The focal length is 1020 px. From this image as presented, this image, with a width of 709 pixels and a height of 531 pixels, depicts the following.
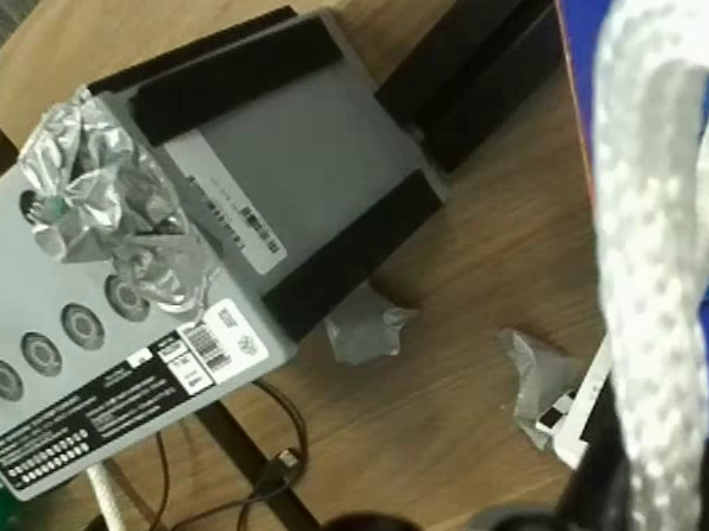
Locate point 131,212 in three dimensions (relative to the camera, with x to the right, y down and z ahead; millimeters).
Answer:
(-93, -22, 447)

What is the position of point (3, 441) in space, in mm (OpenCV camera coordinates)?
(-192, 98, 581)

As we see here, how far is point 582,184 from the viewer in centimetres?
58.7

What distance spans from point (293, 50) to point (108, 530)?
0.528 metres

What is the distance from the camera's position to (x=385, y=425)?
0.734 metres

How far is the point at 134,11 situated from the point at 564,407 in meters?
0.369

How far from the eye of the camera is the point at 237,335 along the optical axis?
469 millimetres

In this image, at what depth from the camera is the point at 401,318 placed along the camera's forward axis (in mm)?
671

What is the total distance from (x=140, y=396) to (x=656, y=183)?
1.375ft

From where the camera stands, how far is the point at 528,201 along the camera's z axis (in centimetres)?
60.7

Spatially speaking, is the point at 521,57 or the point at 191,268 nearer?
the point at 191,268

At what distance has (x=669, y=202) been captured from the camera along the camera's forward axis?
0.428 ft

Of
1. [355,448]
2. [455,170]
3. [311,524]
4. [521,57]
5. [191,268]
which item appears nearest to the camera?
[191,268]

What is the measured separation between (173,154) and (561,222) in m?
0.244

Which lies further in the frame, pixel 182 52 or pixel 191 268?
pixel 182 52

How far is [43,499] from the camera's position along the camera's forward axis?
3.097 ft

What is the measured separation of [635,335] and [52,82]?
660 mm

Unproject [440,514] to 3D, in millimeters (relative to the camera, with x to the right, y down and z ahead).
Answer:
(64, 186, 748)

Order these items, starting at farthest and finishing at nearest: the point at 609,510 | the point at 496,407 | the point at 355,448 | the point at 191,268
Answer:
the point at 355,448, the point at 496,407, the point at 191,268, the point at 609,510

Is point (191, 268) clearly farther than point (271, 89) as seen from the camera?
No

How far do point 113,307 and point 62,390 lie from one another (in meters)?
0.072

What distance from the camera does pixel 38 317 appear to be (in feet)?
1.720

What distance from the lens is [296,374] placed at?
75.0 cm
